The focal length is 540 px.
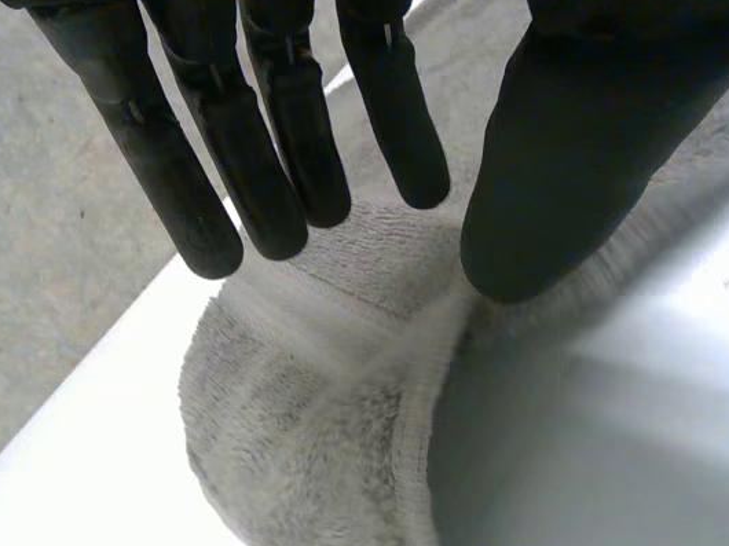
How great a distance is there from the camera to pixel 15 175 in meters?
0.531

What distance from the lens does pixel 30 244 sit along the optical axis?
54.4 cm

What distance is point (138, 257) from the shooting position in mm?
597

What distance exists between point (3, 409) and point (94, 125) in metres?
0.306

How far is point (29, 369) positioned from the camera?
553mm

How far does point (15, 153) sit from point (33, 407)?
0.856 ft

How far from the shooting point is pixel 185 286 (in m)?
0.526

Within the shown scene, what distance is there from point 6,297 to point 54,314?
0.046 meters

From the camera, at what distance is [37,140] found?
0.538 metres

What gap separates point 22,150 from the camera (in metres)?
0.532

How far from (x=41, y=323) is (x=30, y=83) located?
24.2 cm

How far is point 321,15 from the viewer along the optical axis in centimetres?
67.8

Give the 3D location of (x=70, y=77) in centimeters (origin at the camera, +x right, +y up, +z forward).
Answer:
(-30.0, 19.9, 54.8)

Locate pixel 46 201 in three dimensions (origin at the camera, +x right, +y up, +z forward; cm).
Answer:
(-32.5, 7.3, 54.7)

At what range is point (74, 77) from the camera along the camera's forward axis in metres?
0.550

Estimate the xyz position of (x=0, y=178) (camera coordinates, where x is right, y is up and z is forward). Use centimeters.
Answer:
(-35.7, 9.3, 52.5)
